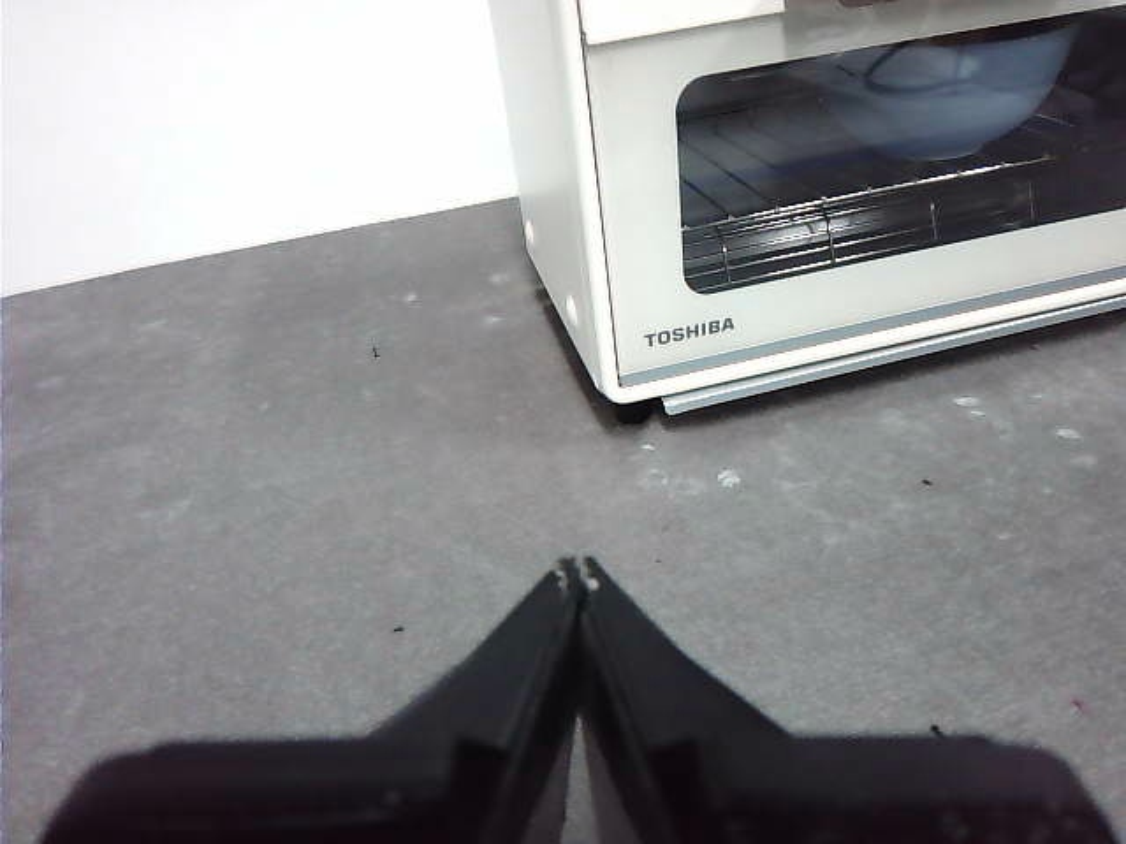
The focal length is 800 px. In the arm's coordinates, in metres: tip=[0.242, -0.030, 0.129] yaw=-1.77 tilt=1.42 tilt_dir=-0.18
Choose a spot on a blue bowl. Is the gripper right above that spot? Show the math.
Blue bowl: pixel (921, 101)
Where the gripper would land: below the picture
Error right in the picture ~ 0.142 m
Error up in the picture ~ 0.253 m
Picture right, in the arm's axes = (cos(yaw), sin(yaw)) = (cos(-1.77), sin(-1.77)) = (-0.198, -0.980)
Picture up, in the arm's axes = (-sin(yaw), cos(yaw)) = (0.980, -0.198)
Move = error right * picture right + error up * picture up = 0.142 * (-0.198, -0.980) + 0.253 * (0.980, -0.198) = (0.220, -0.189) m
New position = tip + move = (0.242, -0.030) + (0.220, -0.189) = (0.462, -0.219) m
Length of the move = sqrt(0.220**2 + (-0.189)**2) = 0.290 m
Lined up (within 0.02 m)? 0.290 >= 0.02, so no
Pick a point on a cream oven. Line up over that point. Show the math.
Cream oven: pixel (917, 197)
Where the gripper would land: below the picture
Error right in the picture ~ 0.145 m
Error up in the picture ~ 0.257 m
Picture right, in the arm's axes = (cos(yaw), sin(yaw)) = (cos(-1.77), sin(-1.77)) = (-0.198, -0.980)
Picture up, in the arm's axes = (-sin(yaw), cos(yaw)) = (0.980, -0.198)
Move = error right * picture right + error up * picture up = 0.145 * (-0.198, -0.980) + 0.257 * (0.980, -0.198) = (0.223, -0.193) m
New position = tip + move = (0.242, -0.030) + (0.223, -0.193) = (0.465, -0.223) m
Length of the move = sqrt(0.223**2 + (-0.193)**2) = 0.295 m
Lined up already (within 0.02 m)? 0.295 >= 0.02, so no
